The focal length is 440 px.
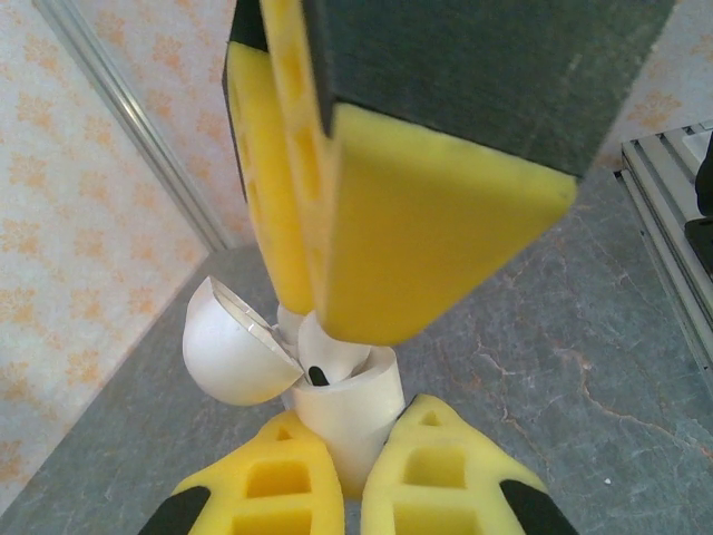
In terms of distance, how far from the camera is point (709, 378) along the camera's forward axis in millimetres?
318

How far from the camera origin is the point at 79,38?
2.225 feet

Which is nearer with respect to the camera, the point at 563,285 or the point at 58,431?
the point at 563,285

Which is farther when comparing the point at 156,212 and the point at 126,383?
the point at 156,212

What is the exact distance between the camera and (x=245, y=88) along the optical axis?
9.6 cm

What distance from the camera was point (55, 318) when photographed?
23.87 inches

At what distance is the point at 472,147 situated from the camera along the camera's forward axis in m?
0.051

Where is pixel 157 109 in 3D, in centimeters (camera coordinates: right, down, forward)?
(-33.5, -27.5, 75.4)

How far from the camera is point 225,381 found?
0.237 feet

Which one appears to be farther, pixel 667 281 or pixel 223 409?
pixel 223 409

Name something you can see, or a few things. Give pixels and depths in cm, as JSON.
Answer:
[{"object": "earbud", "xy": [331, 352], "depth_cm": 8.2}, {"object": "white charging case", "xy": [348, 415], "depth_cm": 7.6}]

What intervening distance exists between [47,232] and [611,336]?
0.708 metres

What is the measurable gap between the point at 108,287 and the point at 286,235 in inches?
27.39

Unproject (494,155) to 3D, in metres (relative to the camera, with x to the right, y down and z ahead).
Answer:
(0.017, -0.013, 0.052)

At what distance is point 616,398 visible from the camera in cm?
33.2

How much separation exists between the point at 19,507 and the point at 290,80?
2.133ft

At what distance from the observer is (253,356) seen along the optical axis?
0.071 metres

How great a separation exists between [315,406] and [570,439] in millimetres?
314
